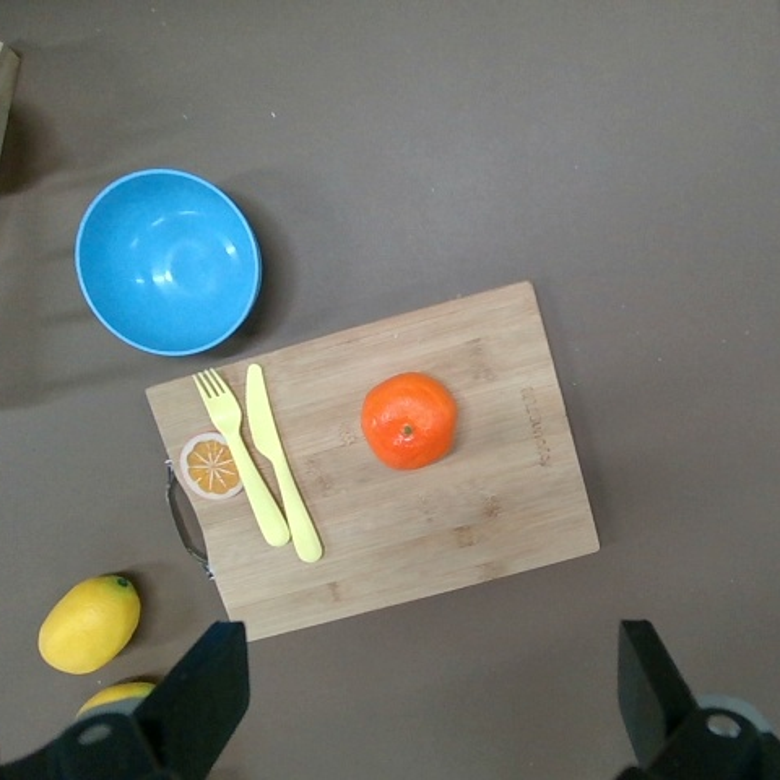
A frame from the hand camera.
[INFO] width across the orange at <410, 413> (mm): 73
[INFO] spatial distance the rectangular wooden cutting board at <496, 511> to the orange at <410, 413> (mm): 127
